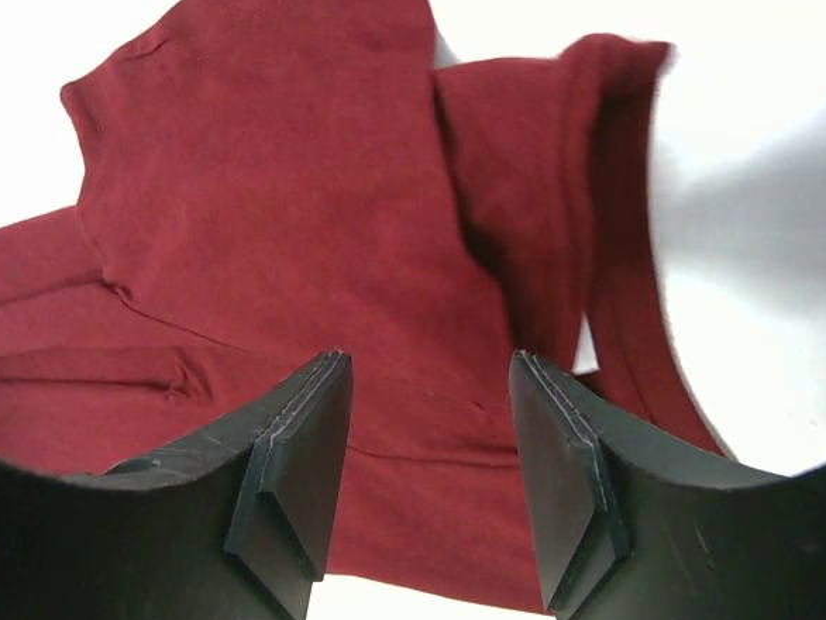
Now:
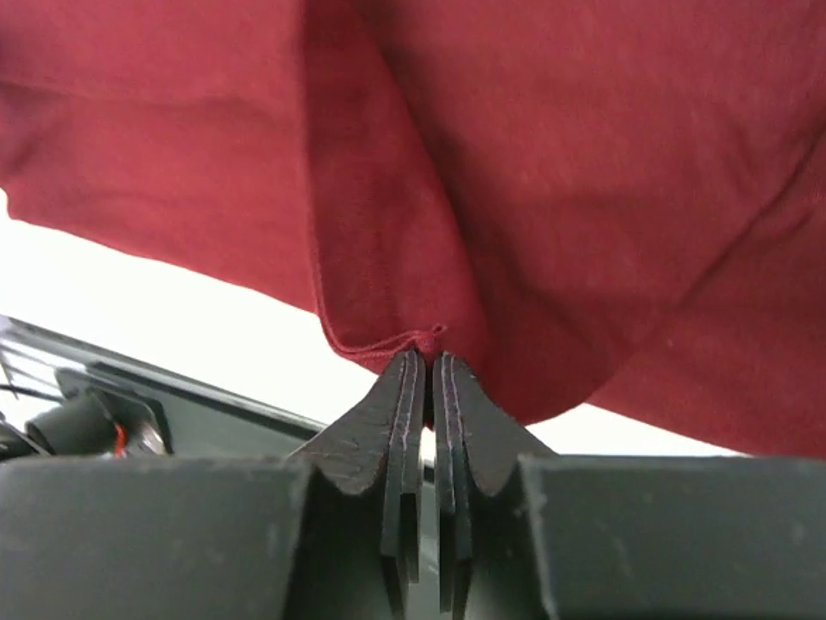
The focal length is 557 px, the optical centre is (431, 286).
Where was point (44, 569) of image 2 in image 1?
on the gripper
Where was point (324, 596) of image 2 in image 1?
on the gripper
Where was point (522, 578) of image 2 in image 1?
on the gripper
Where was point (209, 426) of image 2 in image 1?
out of view
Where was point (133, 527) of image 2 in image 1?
on the gripper
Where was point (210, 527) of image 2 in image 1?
on the gripper
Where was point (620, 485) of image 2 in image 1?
on the gripper
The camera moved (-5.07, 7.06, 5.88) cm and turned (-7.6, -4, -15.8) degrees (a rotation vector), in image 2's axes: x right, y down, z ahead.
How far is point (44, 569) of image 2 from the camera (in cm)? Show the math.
Match in image 1: it moves with the camera, so can't triangulate
Depth ≈ 2.9 cm
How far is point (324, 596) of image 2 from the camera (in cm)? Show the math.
Match in image 1: it moves with the camera, so can't triangulate
Depth ≈ 4.1 cm
